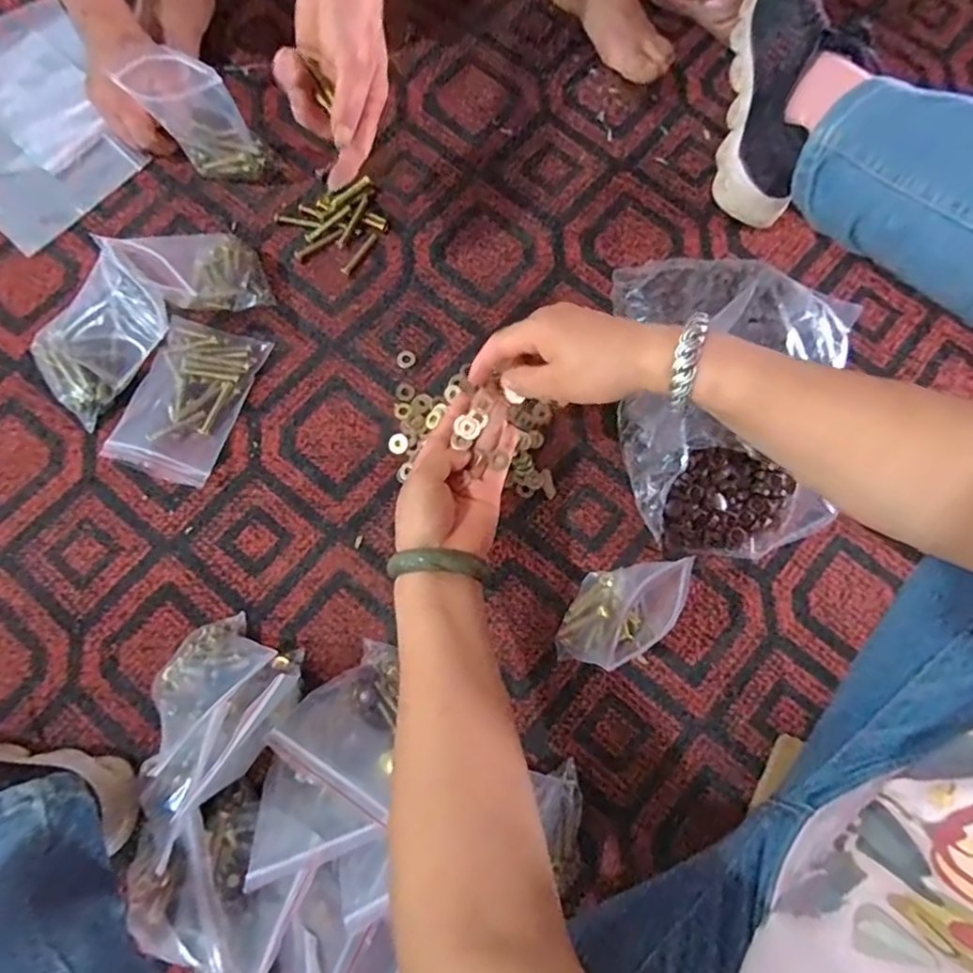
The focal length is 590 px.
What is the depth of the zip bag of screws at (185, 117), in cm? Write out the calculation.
Edge pixels: (142, 52), (259, 178)
True span: about 15.6 cm
Span in pixels = sqrt((259 - 142)^2 + (178 - 52)^2) = 172 px
Distance from the camera = focal length * true span / span in pixels = 590 * 15.6 / 172 = 53.5 cm
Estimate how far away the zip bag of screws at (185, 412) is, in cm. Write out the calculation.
Edge pixels: (220, 330), (150, 476)
True span: about 14.6 cm
Span in pixels = sqrt((220 - 150)^2 + (476 - 330)^2) = 162 px
Distance from the camera = focal length * true span / span in pixels = 590 * 14.6 / 162 = 53.2 cm
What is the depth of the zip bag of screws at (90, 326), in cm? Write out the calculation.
Edge pixels: (143, 277), (54, 396)
True span: about 12.9 cm
Span in pixels = sqrt((143 - 54)^2 + (396 - 277)^2) = 149 px
Distance from the camera = focal length * true span / span in pixels = 590 * 12.9 / 149 = 51.1 cm
